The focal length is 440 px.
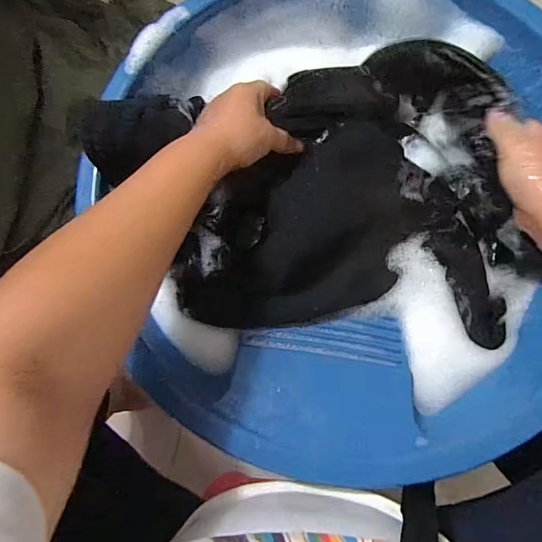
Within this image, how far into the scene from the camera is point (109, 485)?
0.37 metres

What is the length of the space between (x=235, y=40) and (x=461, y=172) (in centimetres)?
28.2

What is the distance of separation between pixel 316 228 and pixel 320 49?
232 mm

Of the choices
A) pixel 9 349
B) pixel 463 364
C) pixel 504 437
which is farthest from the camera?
pixel 463 364

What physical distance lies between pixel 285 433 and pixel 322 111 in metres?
0.29

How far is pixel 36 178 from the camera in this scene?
0.66 metres

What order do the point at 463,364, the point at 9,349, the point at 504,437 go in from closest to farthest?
the point at 9,349 → the point at 504,437 → the point at 463,364

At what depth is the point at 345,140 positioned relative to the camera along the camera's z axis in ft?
1.38

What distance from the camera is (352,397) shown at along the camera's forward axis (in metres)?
0.39

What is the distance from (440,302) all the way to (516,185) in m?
0.12

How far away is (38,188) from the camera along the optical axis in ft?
2.17

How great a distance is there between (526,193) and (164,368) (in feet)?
1.10

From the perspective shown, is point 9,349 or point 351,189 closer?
point 9,349

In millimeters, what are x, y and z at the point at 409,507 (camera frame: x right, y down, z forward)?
(101, 170, 348)

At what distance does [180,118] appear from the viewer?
402 mm

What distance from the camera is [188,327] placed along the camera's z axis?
1.403 feet

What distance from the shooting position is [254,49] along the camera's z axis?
0.48 metres

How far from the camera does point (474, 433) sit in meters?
0.37

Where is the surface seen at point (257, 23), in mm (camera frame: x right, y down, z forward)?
(-15, -276, 460)

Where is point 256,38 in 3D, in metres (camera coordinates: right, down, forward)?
(-0.016, -0.264, 0.471)

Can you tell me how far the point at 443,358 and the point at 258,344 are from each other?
0.16m

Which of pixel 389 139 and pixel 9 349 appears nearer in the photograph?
pixel 9 349

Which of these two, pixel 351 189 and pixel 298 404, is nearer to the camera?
pixel 298 404
